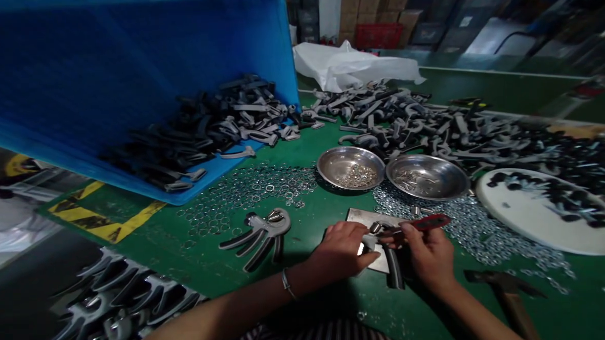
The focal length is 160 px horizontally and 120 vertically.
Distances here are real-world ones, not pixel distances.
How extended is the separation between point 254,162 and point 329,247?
1.319ft

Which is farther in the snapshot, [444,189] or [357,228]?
[444,189]

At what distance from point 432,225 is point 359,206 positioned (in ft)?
0.57

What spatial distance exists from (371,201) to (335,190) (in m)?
0.10

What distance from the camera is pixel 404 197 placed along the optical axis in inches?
15.13

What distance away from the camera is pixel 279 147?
59.0 cm

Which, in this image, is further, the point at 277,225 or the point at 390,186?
the point at 390,186

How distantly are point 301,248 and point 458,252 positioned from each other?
335 mm

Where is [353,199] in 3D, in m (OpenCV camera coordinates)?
(0.136, 0.103, 0.402)

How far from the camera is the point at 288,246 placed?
33.8cm

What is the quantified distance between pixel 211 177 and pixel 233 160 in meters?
0.09

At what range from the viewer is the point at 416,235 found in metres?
0.23

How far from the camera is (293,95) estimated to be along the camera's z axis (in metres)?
0.62

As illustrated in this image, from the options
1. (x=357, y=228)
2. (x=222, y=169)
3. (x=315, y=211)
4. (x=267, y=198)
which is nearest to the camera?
(x=357, y=228)

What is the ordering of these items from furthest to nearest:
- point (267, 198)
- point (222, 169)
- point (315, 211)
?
point (222, 169)
point (267, 198)
point (315, 211)

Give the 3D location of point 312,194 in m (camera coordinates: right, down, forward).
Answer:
(0.028, 0.091, 0.425)

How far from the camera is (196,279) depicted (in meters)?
0.31

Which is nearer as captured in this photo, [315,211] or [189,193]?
[315,211]

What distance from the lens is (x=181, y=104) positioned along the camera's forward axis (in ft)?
1.64

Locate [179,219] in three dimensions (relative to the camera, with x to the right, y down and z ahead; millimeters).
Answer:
(-304, 166, 414)

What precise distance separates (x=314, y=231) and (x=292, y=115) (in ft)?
1.89

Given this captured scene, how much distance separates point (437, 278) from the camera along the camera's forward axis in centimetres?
20.2

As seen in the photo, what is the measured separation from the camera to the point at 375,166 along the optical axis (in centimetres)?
44.4
